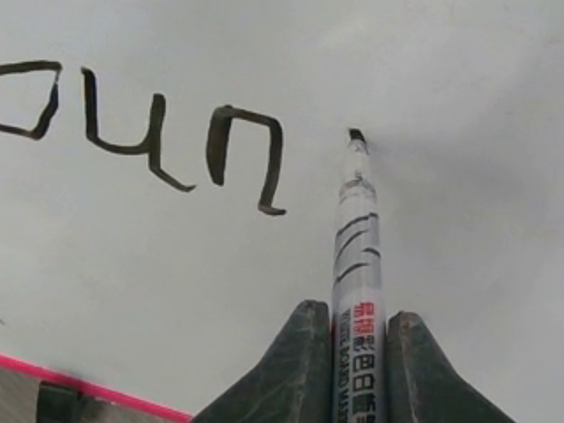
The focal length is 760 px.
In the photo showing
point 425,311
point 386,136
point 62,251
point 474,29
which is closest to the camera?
point 474,29

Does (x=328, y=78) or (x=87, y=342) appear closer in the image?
(x=328, y=78)

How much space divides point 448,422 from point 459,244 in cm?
12.6

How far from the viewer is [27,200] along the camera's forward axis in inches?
9.64

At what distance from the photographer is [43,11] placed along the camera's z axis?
20.1cm

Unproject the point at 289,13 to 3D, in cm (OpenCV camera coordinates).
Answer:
(0.3, -4.6, 18.1)

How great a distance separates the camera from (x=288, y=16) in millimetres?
182

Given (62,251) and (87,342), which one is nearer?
(62,251)

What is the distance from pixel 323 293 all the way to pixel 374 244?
8.0cm

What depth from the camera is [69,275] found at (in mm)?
261

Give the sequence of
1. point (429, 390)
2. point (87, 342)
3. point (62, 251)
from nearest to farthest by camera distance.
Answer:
point (429, 390)
point (62, 251)
point (87, 342)

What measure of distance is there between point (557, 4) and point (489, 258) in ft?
0.245

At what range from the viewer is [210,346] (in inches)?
10.40

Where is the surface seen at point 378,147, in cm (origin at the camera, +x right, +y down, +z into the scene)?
(2.5, -1.7, 19.7)

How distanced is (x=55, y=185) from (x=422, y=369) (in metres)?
0.160

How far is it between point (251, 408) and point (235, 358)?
17.3cm

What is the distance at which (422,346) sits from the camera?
11.8cm

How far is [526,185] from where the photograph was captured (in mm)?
191

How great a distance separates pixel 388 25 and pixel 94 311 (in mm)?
149

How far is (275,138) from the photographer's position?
0.204 meters

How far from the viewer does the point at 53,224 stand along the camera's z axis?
249 mm

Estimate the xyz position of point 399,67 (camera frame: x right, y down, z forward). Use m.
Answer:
(0.028, -0.034, 0.181)

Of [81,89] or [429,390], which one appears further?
[81,89]
